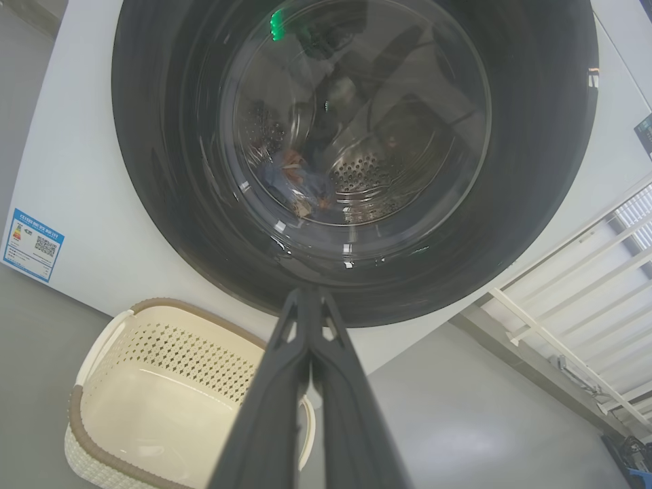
<question>Need depth of the spot at pixel x=166, y=325 from the camera. (in meters) Tell me briefly.</question>
<answer>Roughly 0.478 meters.</answer>
<question>Need depth of the spot at pixel x=180, y=280 from the camera. (in meters) Tell me briefly.</question>
<answer>Roughly 0.464 meters.</answer>
<question>Need depth of the spot at pixel x=89, y=462 from the camera. (in meters) Tell me briefly.</question>
<answer>Roughly 0.292 meters.</answer>
